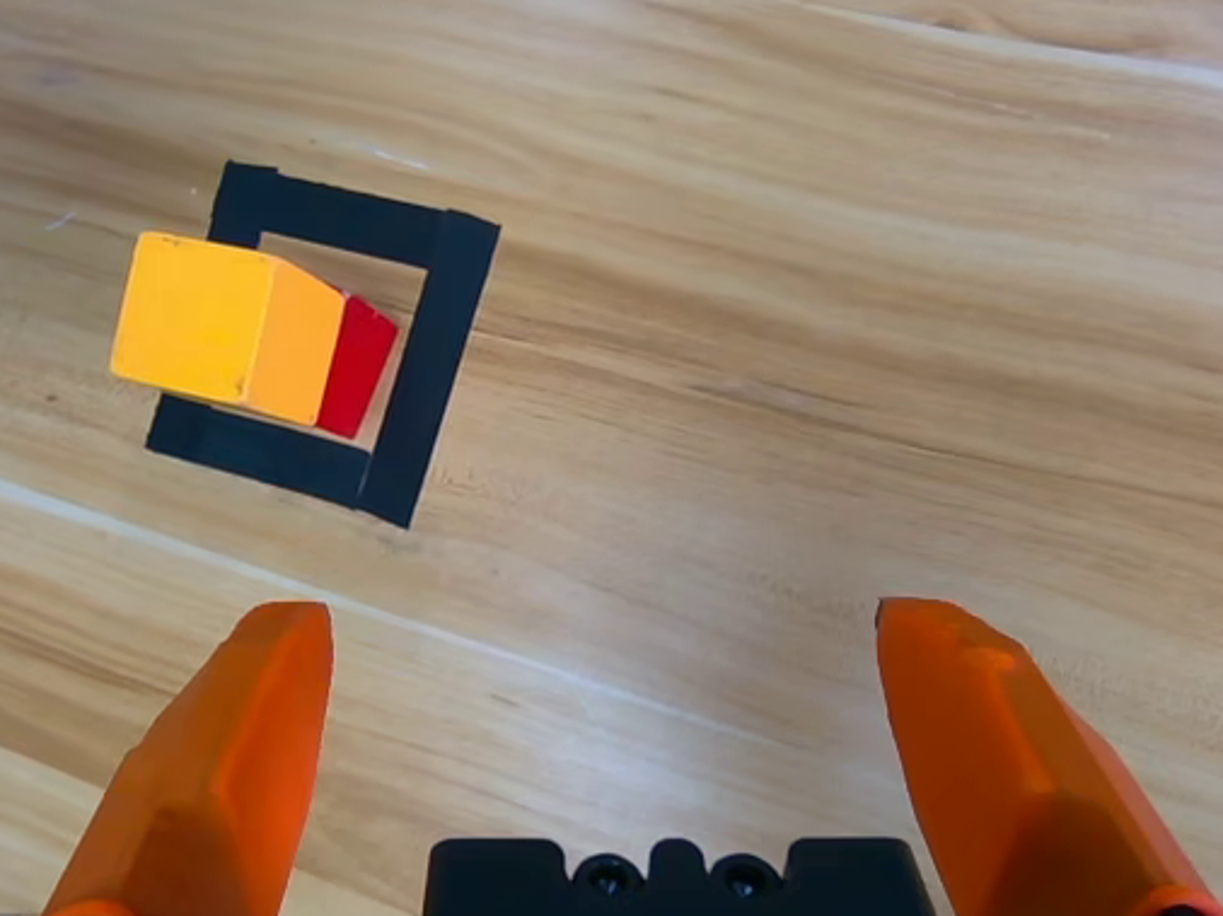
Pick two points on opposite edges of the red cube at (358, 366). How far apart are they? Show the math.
Physical size ≈ 4.1 cm
Edge pixels: (341, 436), (373, 307)
Size in the image = √((373 - 341)² + (436 - 307)²) = 133 px
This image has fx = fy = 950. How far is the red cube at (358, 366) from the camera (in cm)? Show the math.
Depth = focal length · physical size / size in the image = 950 · 4.1 / 133 = 29.3 cm
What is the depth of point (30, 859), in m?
0.335
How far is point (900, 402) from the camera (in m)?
0.279
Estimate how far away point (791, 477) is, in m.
0.285
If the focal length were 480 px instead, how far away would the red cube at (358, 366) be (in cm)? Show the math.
Depth = focal length · physical size / size in the image = 480 · 4.1 / 133 = 14.8 cm
